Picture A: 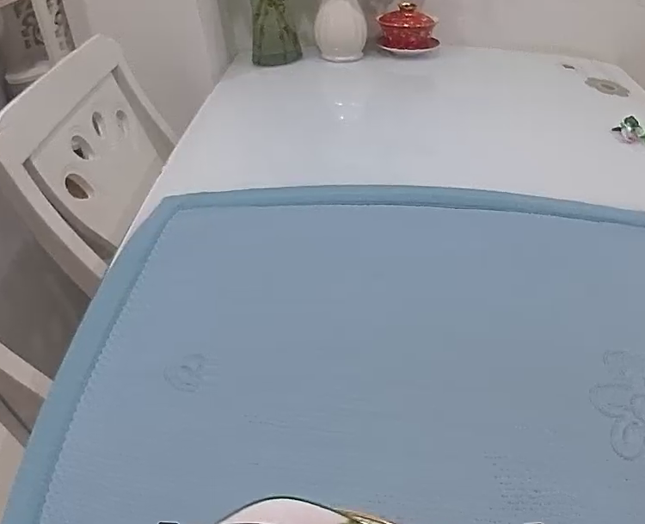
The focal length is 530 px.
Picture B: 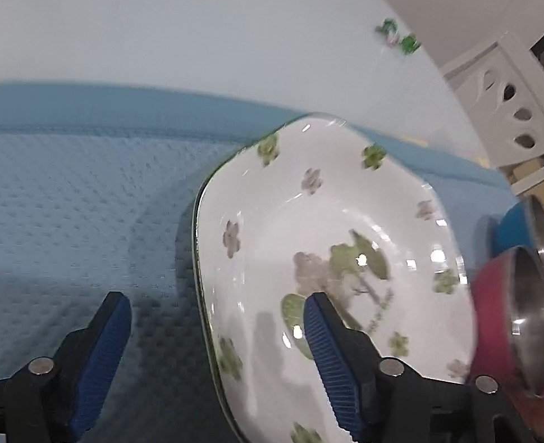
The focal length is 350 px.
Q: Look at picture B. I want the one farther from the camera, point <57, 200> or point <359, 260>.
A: Of point <57, 200> and point <359, 260>, the one with the larger depth is point <359, 260>.
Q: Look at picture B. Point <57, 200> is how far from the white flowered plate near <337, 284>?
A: The 3D distance between the white flowered plate near <337, 284> and point <57, 200> comes to 144 millimeters.
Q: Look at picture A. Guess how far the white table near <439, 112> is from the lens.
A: As far as I can tell, the white table near <439, 112> is 709 millimeters from the camera.
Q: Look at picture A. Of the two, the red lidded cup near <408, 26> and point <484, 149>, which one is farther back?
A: From the camera's viewpoint, the farther of the red lidded cup near <408, 26> and point <484, 149> is the red lidded cup near <408, 26>.
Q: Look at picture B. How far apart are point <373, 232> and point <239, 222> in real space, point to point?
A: The Euclidean distance from point <373, 232> to point <239, 222> measures 100 millimeters.
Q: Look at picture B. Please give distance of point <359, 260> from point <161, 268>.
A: The actual distance between point <359, 260> and point <161, 268> is close to 112 millimeters.
